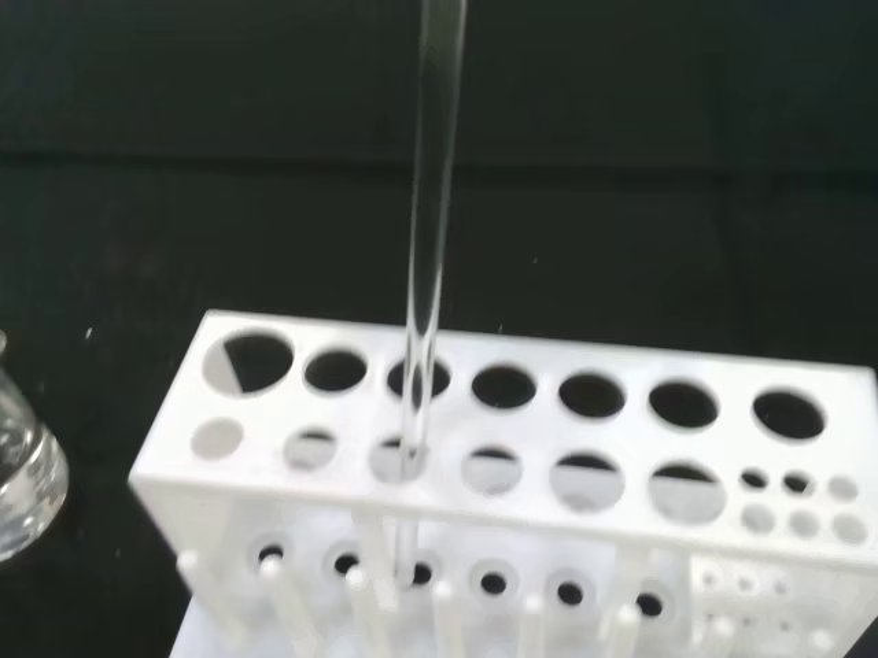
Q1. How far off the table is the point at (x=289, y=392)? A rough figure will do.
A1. 89 millimeters

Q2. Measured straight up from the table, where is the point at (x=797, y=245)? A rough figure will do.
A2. 0 millimeters

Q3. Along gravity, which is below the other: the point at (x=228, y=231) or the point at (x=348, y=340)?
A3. the point at (x=228, y=231)

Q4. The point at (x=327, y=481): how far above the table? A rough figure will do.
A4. 90 millimeters

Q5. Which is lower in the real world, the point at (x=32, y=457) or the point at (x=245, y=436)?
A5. the point at (x=32, y=457)

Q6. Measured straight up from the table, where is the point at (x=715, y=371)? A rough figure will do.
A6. 88 millimeters

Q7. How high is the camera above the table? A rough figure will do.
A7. 308 millimeters

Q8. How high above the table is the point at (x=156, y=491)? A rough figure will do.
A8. 83 millimeters

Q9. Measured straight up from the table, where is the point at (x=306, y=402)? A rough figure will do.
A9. 89 millimeters

